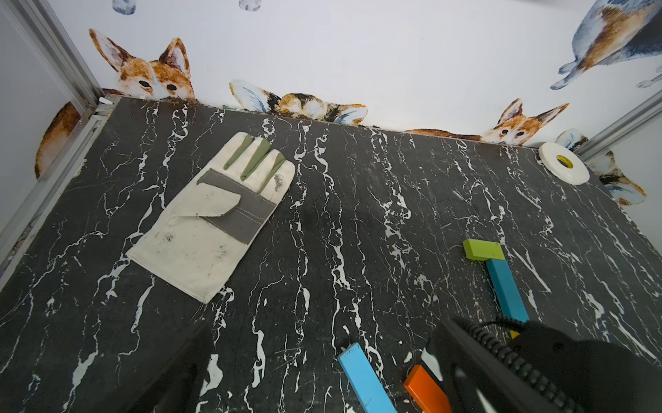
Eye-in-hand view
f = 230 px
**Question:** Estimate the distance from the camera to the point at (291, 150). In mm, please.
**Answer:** 437

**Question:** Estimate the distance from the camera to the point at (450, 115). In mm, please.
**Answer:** 539

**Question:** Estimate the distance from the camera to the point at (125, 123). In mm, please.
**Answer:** 399

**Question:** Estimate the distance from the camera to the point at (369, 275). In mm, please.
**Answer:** 342

